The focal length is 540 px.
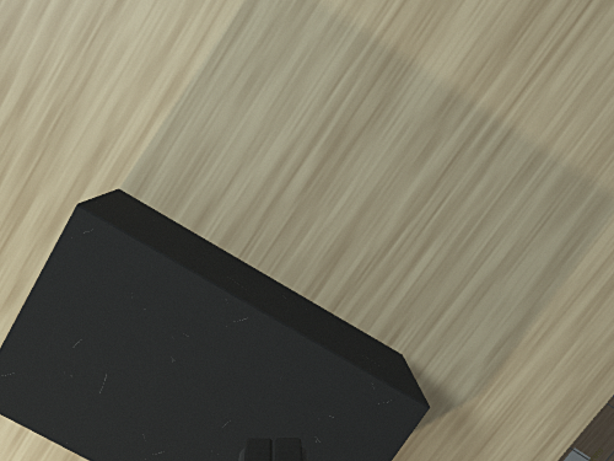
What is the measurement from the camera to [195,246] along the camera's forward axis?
11.15 inches

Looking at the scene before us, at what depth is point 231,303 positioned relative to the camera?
0.25 m

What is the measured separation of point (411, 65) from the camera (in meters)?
0.30

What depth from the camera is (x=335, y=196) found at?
30.7cm

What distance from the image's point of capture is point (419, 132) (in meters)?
0.30

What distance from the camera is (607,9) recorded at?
0.969 feet

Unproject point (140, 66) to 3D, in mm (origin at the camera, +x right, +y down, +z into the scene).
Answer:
(-89, -87, 290)

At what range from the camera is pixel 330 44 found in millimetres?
292

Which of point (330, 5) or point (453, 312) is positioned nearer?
point (330, 5)

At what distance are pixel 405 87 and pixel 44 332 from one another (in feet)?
0.72

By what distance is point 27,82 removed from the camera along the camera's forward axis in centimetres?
28.8

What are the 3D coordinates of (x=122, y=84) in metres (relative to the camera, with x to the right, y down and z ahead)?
(-0.099, -0.079, 0.291)

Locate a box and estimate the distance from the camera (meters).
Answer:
(193,364), 0.254 meters

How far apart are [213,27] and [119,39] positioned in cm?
5.0

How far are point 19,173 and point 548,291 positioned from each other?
30.9 centimetres

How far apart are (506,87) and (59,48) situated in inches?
9.45
